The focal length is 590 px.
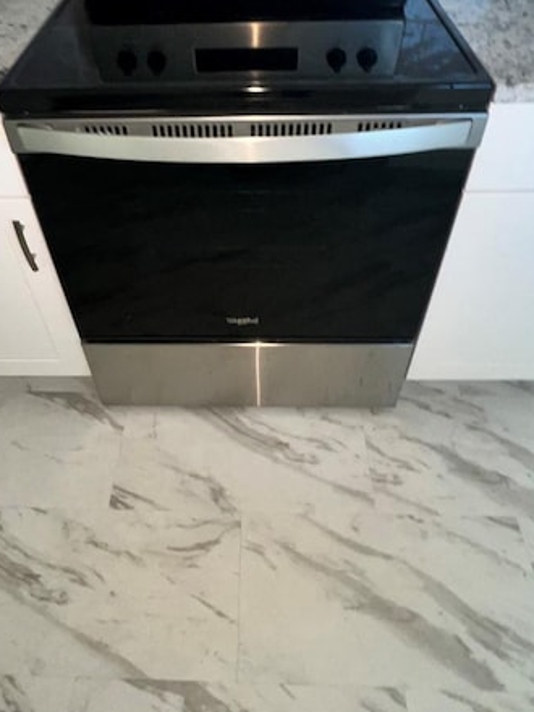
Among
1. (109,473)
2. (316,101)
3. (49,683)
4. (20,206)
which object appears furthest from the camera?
(109,473)

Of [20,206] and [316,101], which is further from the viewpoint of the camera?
[20,206]

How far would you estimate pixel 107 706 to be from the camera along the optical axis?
1154 mm

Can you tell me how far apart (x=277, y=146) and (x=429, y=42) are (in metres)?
0.32

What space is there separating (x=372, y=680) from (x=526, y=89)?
3.38 feet

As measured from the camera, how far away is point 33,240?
41.0 inches

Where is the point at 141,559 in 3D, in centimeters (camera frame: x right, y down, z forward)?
(-26, 39, 129)

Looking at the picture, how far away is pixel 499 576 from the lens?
1296 millimetres

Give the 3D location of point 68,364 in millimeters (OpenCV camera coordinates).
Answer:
(-454, 7, 1352)

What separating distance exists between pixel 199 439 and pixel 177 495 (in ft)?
0.46

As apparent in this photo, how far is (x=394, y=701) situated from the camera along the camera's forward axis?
3.85ft

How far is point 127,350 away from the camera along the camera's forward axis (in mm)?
1279

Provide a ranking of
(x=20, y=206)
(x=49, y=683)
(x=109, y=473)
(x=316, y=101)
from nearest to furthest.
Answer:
(x=316, y=101) < (x=20, y=206) < (x=49, y=683) < (x=109, y=473)

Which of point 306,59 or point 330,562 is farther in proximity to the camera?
point 330,562

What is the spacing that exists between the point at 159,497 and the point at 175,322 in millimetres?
403

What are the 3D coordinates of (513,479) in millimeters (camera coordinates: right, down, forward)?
(538, 248, 1407)

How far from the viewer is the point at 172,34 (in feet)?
2.98

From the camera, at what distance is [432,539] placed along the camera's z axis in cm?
133

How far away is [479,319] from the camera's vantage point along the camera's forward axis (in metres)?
1.25

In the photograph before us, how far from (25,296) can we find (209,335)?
0.38 metres

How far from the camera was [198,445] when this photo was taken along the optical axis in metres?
1.44

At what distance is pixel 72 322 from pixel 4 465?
0.41 meters
